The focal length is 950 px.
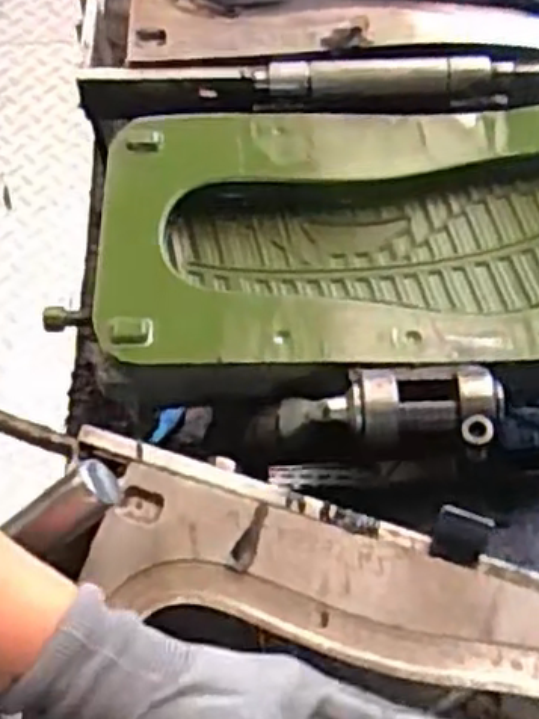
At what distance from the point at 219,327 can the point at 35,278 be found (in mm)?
1053

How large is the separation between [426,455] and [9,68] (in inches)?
50.55

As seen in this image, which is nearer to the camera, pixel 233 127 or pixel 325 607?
pixel 325 607

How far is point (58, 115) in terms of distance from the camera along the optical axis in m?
1.600

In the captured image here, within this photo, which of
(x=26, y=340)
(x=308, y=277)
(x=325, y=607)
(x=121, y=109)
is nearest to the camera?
(x=325, y=607)

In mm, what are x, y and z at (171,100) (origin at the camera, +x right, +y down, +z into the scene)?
(-63, -167, 606)

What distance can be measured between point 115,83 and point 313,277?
0.183 meters

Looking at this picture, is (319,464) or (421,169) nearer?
(421,169)

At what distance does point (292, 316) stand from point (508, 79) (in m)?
0.217

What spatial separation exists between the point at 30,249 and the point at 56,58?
37.4 centimetres

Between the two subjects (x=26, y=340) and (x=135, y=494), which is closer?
(x=135, y=494)

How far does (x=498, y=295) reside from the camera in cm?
54.9

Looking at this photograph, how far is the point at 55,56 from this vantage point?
164.8 centimetres

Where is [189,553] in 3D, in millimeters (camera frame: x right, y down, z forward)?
(-38, 93, 470)

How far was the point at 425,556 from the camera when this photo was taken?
0.466 m

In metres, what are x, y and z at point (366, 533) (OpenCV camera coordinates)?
(0.047, 0.084, 0.472)

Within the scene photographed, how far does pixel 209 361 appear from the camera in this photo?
0.510 meters

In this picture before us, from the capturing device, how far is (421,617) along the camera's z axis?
1.466ft

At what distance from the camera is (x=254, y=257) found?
0.585 m

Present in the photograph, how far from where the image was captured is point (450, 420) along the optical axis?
48.0cm

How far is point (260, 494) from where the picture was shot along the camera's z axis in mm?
485

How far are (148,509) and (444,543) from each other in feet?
0.478

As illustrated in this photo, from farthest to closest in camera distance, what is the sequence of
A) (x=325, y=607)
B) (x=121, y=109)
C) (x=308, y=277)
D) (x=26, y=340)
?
(x=26, y=340), (x=121, y=109), (x=308, y=277), (x=325, y=607)
